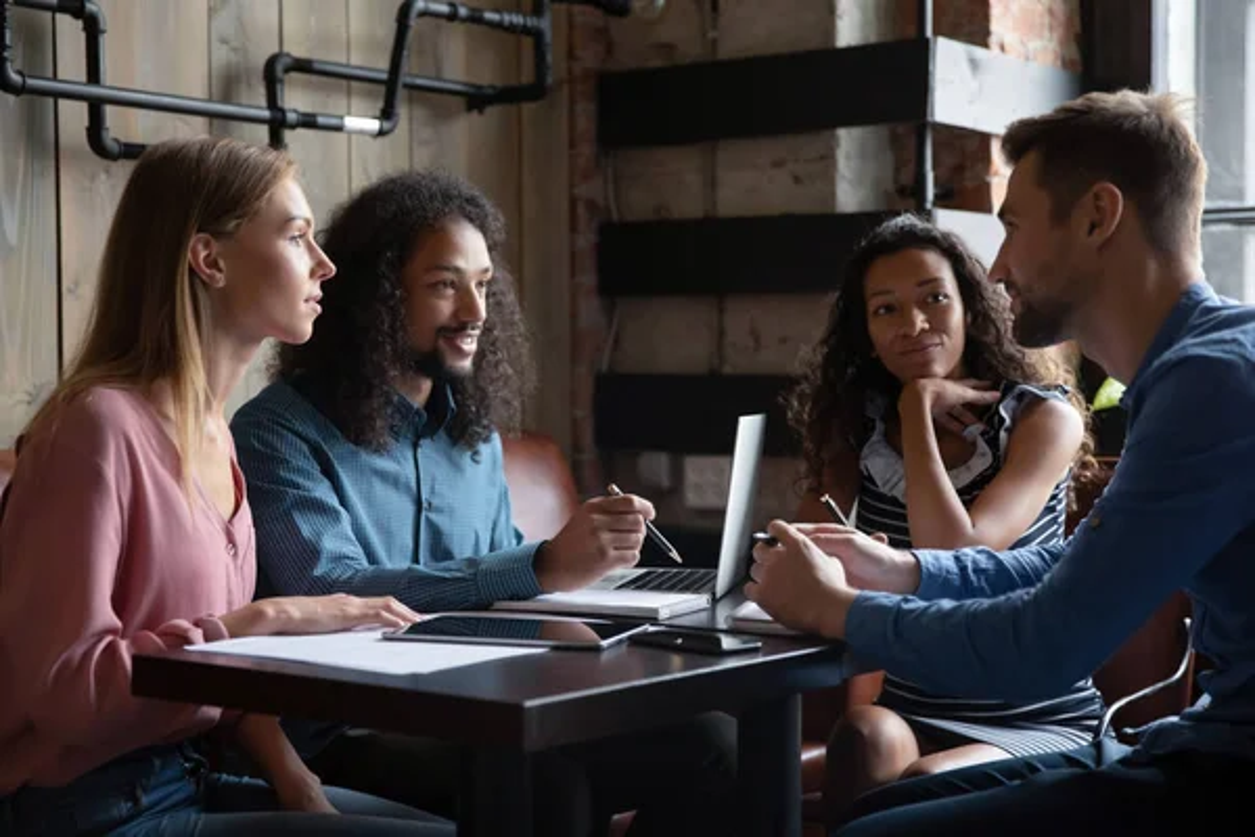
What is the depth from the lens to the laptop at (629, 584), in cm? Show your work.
Edges: (505, 610), (763, 413)
Physical size across the line of sight ≈ 38.9 cm
Size in the image = √((763 − 505)² + (610 − 413)²) = 325 px
Focal length ≈ 2540 px
Distance = focal length × physical size / size in the image = 2540 × 38.9 / 325 = 304.0 cm
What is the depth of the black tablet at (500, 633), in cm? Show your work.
Edges: (389, 633), (622, 643)
Physical size across the line of sight ≈ 25.5 cm
Size in the image = √((622 − 389)² + (643 − 633)²) = 233 px
Distance = focal length × physical size / size in the image = 2540 × 25.5 / 233 = 278.0 cm
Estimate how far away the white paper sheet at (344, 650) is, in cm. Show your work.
Edges: (188, 650), (545, 650)
Physical size across the line of sight ≈ 36.9 cm
Size in the image = 545 − 188 = 357 px
Distance = focal length × physical size / size in the image = 2540 × 36.9 / 357 = 262.5 cm
